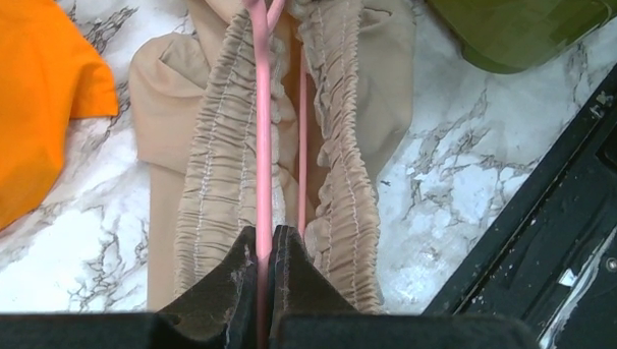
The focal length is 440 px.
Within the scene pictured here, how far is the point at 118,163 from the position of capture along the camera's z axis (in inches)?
14.39

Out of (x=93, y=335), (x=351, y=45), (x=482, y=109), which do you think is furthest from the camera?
(x=482, y=109)

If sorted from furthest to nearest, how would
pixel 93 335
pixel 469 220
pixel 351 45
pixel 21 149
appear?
pixel 469 220 > pixel 21 149 > pixel 351 45 > pixel 93 335

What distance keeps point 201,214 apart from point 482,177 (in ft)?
0.96

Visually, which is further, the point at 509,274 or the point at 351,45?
the point at 509,274

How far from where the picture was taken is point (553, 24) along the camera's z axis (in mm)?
352

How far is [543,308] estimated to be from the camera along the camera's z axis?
0.37 meters

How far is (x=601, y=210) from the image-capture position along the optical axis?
408mm

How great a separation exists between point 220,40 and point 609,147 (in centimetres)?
37.9

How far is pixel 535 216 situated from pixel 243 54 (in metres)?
0.32

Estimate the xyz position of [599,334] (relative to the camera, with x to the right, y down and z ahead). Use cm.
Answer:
(24.3, 13.4, 37.1)

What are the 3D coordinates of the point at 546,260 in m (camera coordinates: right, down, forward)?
(0.207, 0.075, 0.387)

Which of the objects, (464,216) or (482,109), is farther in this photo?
(482,109)

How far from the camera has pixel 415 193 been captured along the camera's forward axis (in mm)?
391

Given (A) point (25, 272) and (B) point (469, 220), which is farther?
(B) point (469, 220)

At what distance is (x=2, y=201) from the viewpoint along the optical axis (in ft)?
0.99

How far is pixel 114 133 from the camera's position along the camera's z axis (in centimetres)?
37.3

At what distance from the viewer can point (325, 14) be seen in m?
0.22

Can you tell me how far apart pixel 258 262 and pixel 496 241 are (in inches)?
13.04

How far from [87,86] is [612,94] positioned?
0.50 metres

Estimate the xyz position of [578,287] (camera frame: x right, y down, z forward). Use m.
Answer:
(0.232, 0.097, 0.382)

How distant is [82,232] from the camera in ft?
1.13

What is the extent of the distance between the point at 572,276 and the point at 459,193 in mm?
118
